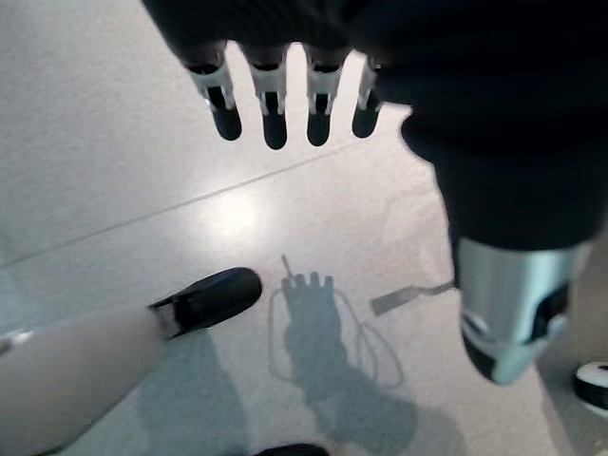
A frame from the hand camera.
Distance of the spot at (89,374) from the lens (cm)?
23.1 cm
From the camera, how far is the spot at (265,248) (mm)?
512 mm
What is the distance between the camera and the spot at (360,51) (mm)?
69 mm
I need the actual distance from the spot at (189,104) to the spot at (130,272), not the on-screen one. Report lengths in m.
0.314 m
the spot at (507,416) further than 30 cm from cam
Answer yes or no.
Yes
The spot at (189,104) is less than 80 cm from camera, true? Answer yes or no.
Yes
